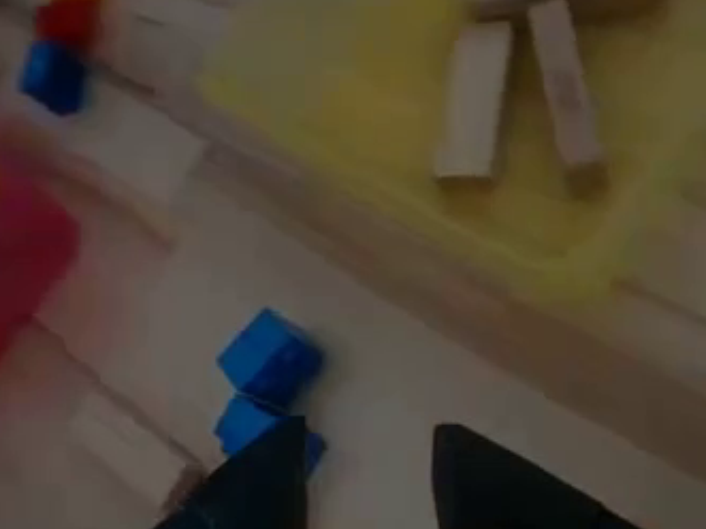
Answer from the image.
**Question:** If the gripper moved a little to the right in this view, would it get closer to the wooden Jenga block near 549,13?
**Answer:** yes

**Question:** With image x growing to the right, if the target is the small blue brick near 269,361 and the gripper is at the wooden Jenga block near 549,13, is the error (target x minus gripper x) positive or negative?
**Answer:** negative

